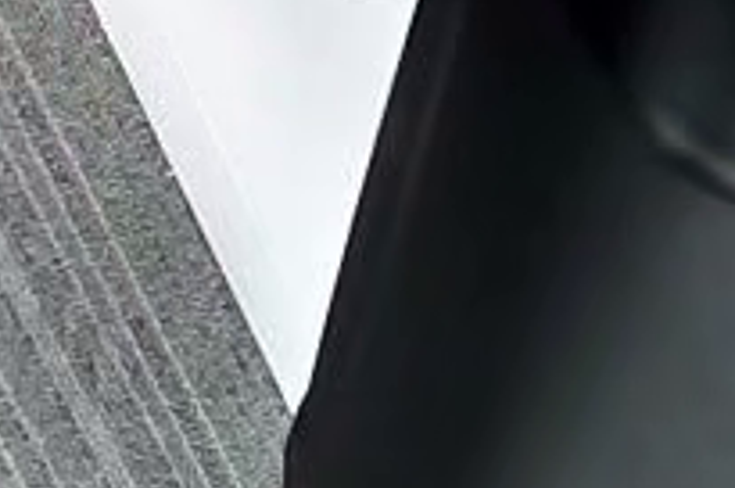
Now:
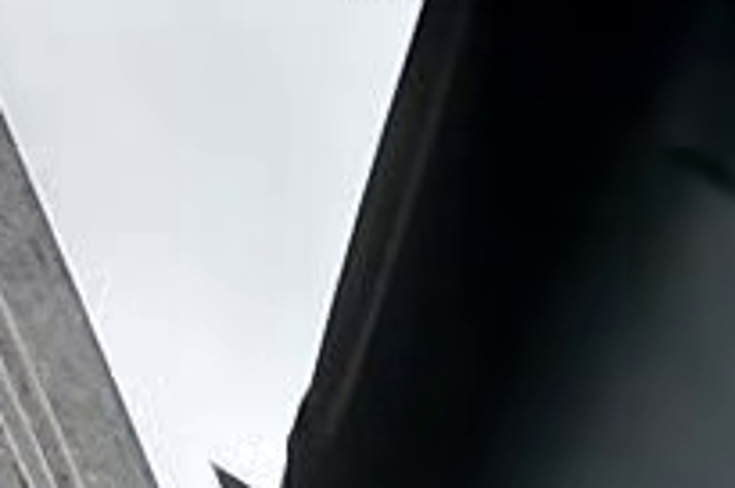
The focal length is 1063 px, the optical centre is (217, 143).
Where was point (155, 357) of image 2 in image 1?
hidden
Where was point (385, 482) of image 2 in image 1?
on the gripper
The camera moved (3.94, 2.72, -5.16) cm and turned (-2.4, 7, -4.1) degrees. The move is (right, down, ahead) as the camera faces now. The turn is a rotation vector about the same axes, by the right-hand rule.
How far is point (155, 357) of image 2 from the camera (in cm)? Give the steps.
In image 1: hidden, so can't triangulate
Depth by eye: about 58.1 cm
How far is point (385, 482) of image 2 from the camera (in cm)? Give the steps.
In image 1: it moves with the camera, so can't triangulate
Depth by eye: about 5.0 cm
